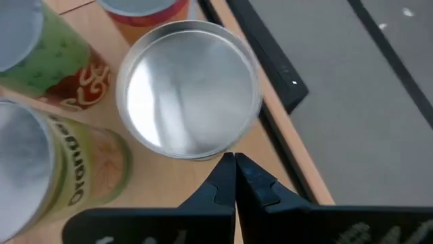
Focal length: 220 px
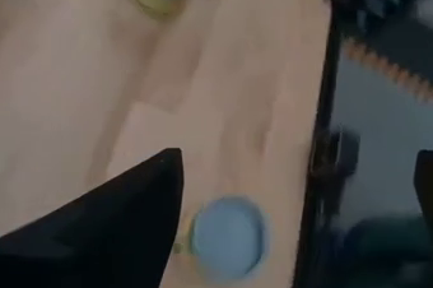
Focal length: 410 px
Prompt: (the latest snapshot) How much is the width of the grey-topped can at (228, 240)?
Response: A gripper closing on the grey-topped can at (228, 240) needs an opening of about 7.5cm.

